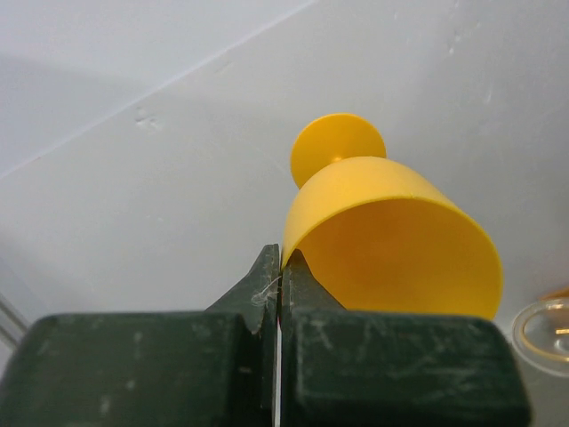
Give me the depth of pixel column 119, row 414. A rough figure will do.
approx. 0.03 m
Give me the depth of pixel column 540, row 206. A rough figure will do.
approx. 0.50 m
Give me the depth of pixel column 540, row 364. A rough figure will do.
approx. 0.50 m
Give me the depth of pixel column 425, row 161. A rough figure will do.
approx. 0.47 m
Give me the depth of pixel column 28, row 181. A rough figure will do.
approx. 0.47 m
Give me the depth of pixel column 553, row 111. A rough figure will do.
approx. 0.45 m
